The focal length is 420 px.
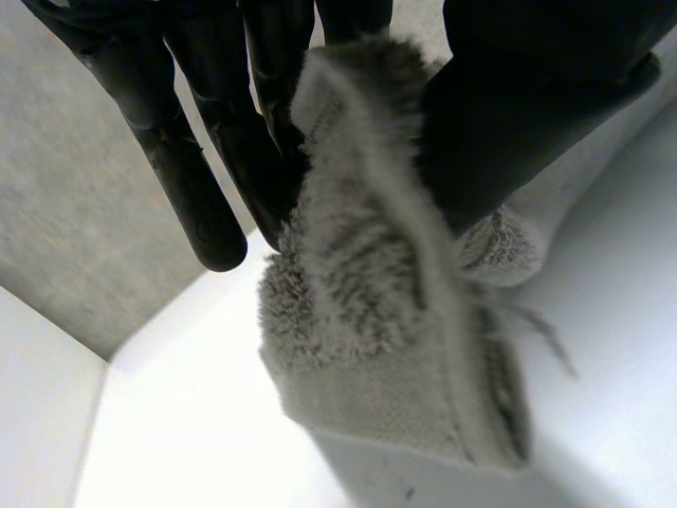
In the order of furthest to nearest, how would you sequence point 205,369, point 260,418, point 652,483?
point 205,369 > point 260,418 > point 652,483

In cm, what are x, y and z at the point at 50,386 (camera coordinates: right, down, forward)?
(-38.6, 17.2, 54.8)

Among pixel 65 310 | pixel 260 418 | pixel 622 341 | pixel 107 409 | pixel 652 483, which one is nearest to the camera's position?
pixel 652 483

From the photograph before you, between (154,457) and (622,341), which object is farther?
(154,457)

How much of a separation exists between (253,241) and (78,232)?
0.274 meters

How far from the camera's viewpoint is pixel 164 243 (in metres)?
0.709

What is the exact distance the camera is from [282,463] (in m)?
0.322

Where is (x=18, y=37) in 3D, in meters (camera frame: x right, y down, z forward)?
(-0.438, -0.300, 0.563)

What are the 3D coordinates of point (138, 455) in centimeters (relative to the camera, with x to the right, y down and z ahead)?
(-21.4, 21.1, 43.7)

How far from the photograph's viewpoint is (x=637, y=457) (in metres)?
0.227

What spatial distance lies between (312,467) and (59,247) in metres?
0.574

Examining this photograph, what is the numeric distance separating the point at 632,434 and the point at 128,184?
0.697 m

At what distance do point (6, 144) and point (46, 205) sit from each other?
96 millimetres

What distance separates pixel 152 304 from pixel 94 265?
0.374 feet

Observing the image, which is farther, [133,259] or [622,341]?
[133,259]

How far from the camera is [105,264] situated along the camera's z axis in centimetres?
68.5

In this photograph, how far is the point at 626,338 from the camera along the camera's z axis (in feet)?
0.878

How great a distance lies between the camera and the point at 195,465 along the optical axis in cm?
37.3

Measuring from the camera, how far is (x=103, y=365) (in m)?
0.686

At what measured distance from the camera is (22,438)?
0.456 metres

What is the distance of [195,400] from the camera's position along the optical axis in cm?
44.9

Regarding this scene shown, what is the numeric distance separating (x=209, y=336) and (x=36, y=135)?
39.6 cm

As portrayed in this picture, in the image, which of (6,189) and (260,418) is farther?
(6,189)
